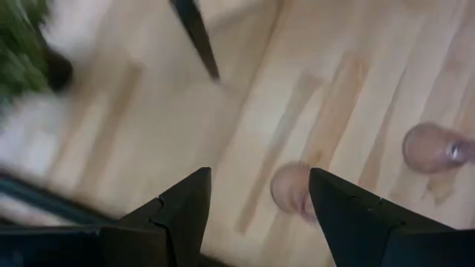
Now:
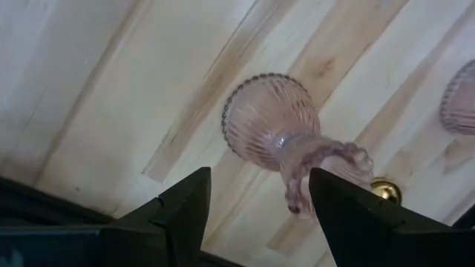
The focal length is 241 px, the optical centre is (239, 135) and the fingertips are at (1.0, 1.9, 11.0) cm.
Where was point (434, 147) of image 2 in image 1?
[417, 186]
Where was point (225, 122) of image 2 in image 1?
[274, 193]
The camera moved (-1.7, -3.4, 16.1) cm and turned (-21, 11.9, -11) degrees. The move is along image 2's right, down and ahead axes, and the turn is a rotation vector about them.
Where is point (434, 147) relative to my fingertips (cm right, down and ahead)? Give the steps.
In image 1: (417, 186)
Lens distortion: small
Corrected for the turn = (417, 186) rotated by (21, -11.9, 11) degrees = (342, 120)
Parallax in x = 342 - 434 = -92 px
Pixels from centre = 342 - 239 = 103 px
Depth = (focal length · move right - pixels from centre · move ahead) / parallax = (241 · (-1.7) - 103 · 16.1) / (-92) = (-409.7 - 1658.3) / (-92) = -2068 / (-92) = 22.5 cm
Right of the camera ≈ 18.5 cm
Down from the camera ≈ 1.2 cm
From the fingertips = (right, down, depth) - fingertips = (18.5, 1.2, 22.5) - (1.0, 1.9, 11.0) = (17.5, -0.7, 11.5) cm
Would the fingertips close on that exact spot? no
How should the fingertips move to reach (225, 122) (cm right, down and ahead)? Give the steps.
In image 1: (274, 193)
Lens distortion: small
Corrected for the turn = (274, 193) rotated by (21, -11.9, 11) degrees = (220, 104)
Parallax in y = 104 - 122 = -18 px
Pixels from centre = 104 - 135 = -31 px
Depth = (focal length · move down - pixels from centre · move ahead) / parallax = (241 · (-3.4) - (-31) · 16.1) / (-18) = (-819.4 - (-499.1)) / (-18) = -320.3 / (-18) = 17.8 cm
Right of the camera = (x - centre x) · depth / focal length = (225 - 239) · 17.8 / 241 = -1.0 cm
Down from the camera = (y - centre y) · depth / focal length = (122 - 135) · 17.8 / 241 = -1.0 cm
From the fingertips = (right, down, depth) - fingertips = (-1.0, -1.0, 17.8) - (1.0, 1.9, 11.0) = (-2.0, -2.9, 6.8) cm
Would the fingertips close on that exact spot? no
